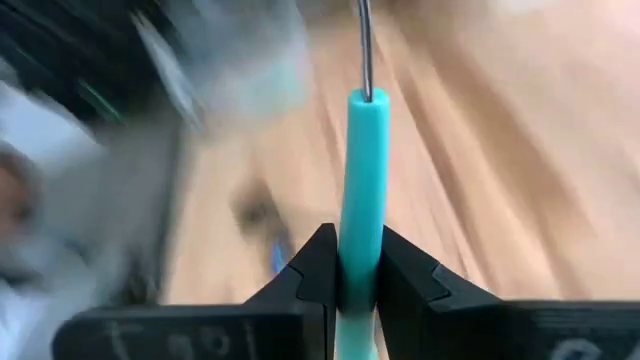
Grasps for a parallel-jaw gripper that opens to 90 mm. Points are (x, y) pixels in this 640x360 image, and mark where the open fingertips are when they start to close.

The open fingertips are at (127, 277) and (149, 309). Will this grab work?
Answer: No

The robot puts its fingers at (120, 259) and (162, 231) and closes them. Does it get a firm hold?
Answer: No

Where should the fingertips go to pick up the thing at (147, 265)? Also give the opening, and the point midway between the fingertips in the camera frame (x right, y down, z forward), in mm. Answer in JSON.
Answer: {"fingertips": [[104, 306], [163, 254]], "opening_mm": 88, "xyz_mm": [-221, 117, 370]}

